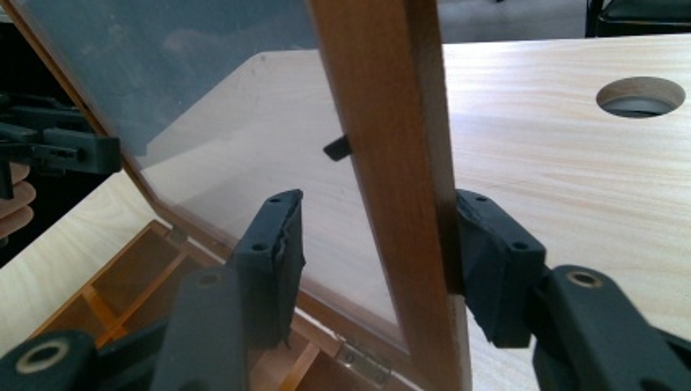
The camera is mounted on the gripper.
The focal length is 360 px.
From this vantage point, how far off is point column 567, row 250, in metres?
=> around 0.201 m
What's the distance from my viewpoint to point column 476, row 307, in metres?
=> around 0.081 m
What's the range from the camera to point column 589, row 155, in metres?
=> around 0.238 m
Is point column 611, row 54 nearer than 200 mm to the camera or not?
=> no
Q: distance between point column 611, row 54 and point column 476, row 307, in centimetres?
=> around 32.4 cm
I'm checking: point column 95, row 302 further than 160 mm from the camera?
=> yes
